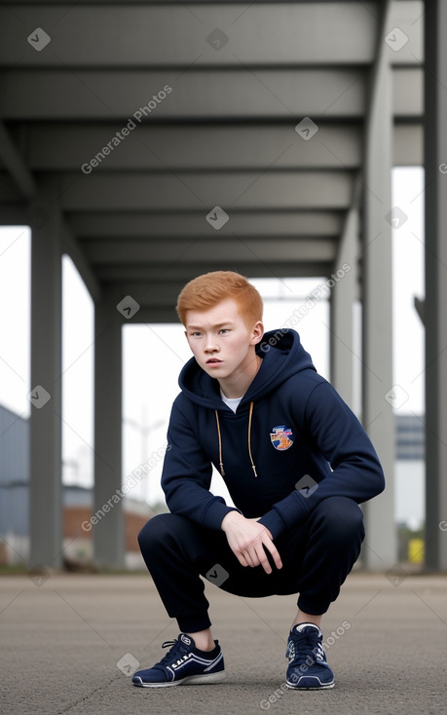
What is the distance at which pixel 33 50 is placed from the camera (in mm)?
15266

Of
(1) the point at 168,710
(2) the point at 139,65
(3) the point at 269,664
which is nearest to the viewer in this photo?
(1) the point at 168,710

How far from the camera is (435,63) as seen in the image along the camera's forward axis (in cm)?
1371

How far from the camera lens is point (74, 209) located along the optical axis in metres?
21.9

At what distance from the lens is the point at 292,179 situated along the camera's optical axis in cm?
2152

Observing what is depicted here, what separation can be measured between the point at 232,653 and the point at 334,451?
1.65 metres

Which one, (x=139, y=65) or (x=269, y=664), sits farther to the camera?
(x=139, y=65)

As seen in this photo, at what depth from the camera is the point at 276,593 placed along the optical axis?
11.4 feet

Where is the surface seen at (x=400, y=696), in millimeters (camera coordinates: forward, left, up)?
(3051, -476, -909)

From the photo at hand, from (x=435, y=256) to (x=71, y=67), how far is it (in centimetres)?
610

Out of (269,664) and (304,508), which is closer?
(304,508)

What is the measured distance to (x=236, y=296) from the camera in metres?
3.24

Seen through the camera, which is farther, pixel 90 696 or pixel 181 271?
pixel 181 271

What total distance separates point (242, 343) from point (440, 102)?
10.9 m

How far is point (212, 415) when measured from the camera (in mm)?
3406

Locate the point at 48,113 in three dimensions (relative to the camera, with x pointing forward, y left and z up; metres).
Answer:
(17.03, 2.63, 3.66)

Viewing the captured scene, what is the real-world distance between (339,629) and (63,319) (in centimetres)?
1685

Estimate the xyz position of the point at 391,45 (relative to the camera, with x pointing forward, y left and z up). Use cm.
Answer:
(1622, -239, 446)

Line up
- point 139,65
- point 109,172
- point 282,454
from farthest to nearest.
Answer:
1. point 109,172
2. point 139,65
3. point 282,454

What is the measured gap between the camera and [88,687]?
3.29 meters

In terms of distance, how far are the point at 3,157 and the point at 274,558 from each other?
51.2 ft

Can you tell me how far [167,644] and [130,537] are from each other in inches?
1767

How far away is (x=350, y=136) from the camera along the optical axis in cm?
1966
